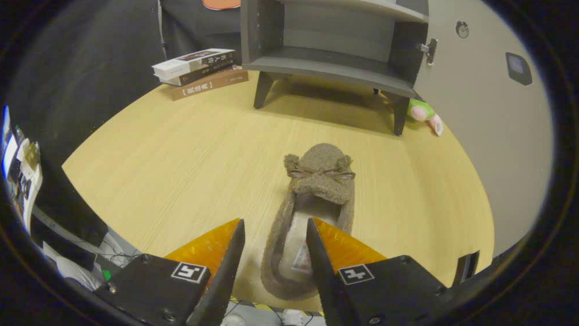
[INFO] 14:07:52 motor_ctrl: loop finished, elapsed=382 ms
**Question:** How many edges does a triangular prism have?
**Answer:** Nine

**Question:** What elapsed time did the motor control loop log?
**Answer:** 382 ms

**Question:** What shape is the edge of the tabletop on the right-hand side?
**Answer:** Curved, rounded

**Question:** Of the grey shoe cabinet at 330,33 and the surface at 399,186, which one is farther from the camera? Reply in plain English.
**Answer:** The grey shoe cabinet at 330,33, I'd say.

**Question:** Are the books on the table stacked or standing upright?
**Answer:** Stacked flat

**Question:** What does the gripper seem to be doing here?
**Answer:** It seems to be reaching for the brown shoe on the table.

